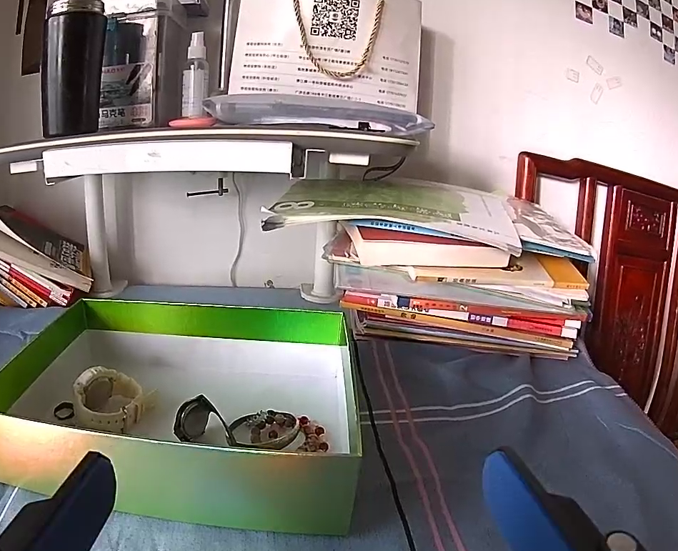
The photo places the spot at (x=373, y=514) at a depth of 11 in.
The depth of the spot at (x=414, y=417) is 15 in.
Measured in 3D, the distance from the spot at (x=14, y=224) to the spot at (x=414, y=417) is 25 in.
The straight-line distance between the spot at (x=424, y=548) and the spot at (x=373, y=514) is 2 in.
Between the spot at (x=566, y=240) and the spot at (x=424, y=548), the nearer to the camera turns out to be the spot at (x=424, y=548).
